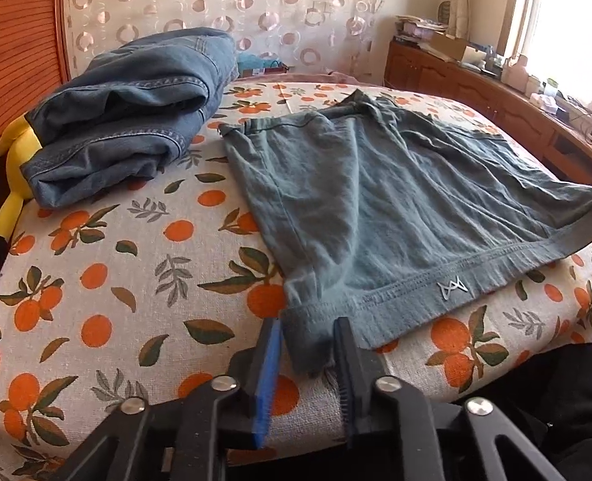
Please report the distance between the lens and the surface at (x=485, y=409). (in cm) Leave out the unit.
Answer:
5.9
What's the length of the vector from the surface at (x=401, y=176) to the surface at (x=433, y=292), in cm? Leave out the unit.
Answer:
11.9
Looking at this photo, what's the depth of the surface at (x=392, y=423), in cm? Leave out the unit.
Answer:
6.3
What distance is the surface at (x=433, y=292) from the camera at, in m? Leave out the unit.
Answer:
0.161
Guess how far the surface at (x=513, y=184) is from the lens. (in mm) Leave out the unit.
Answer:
271
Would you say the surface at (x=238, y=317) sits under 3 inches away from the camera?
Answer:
no
